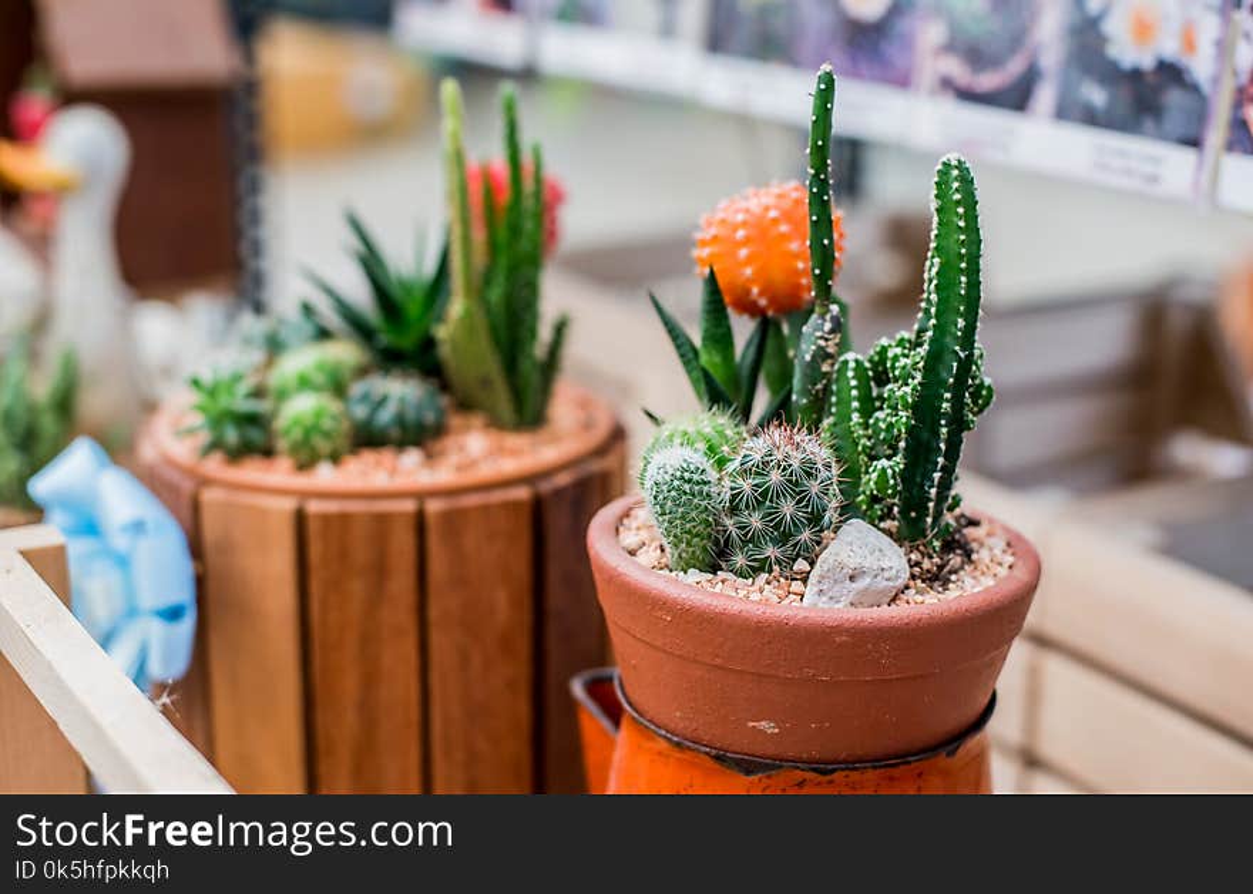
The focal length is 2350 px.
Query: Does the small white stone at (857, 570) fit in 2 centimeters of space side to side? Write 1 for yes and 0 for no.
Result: 0
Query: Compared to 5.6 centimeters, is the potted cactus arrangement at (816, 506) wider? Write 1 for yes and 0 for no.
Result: 1
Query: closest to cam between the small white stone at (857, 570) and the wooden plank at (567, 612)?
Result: small white stone
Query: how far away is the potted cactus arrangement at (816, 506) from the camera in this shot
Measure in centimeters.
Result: 77
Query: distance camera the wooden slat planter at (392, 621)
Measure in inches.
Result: 37
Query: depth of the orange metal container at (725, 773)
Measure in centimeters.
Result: 77
